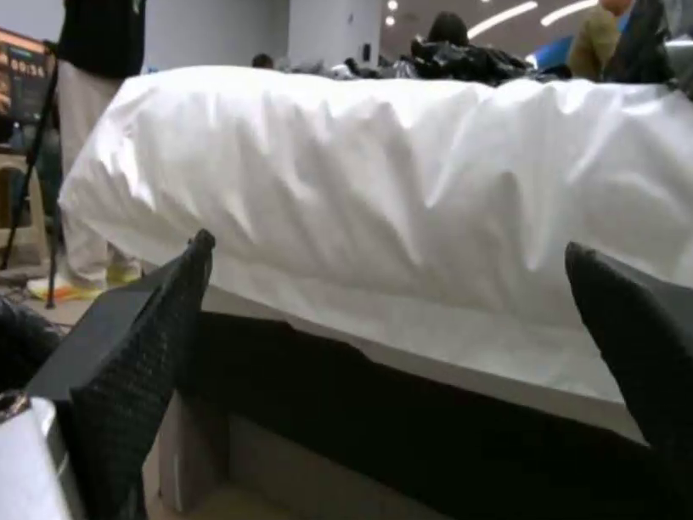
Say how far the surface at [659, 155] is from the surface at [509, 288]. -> 13.0cm
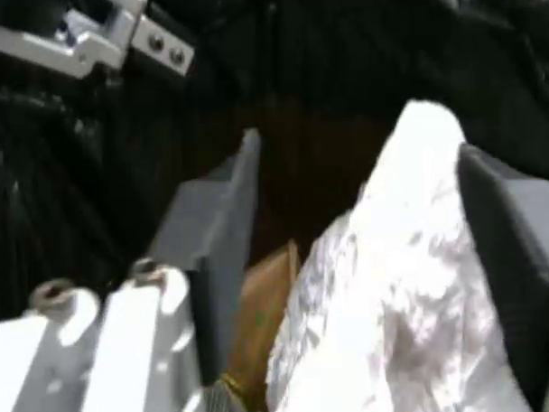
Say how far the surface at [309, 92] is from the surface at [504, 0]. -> 8.7cm
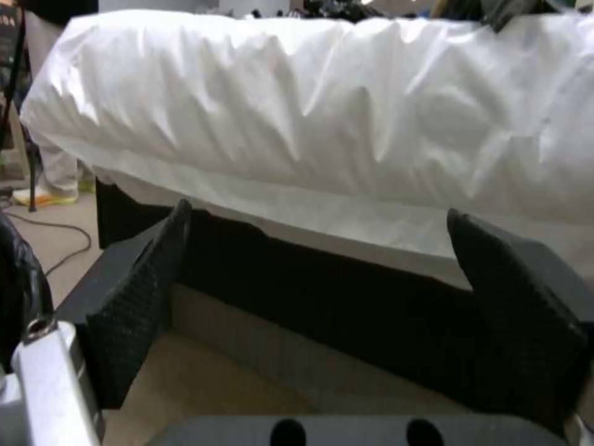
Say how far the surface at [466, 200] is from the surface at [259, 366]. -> 52.7cm
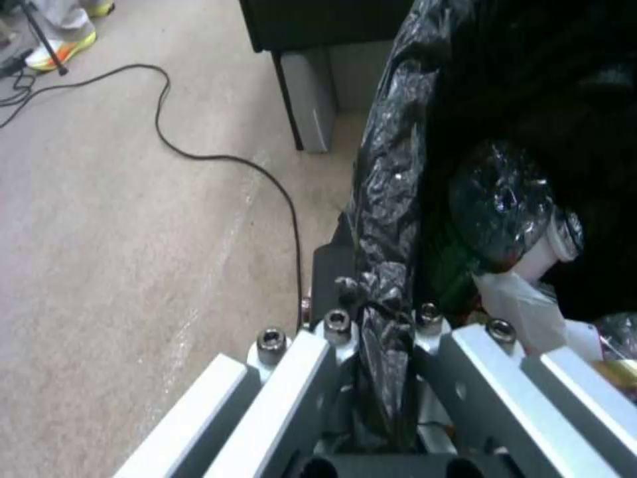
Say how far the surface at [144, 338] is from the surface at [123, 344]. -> 3.7cm
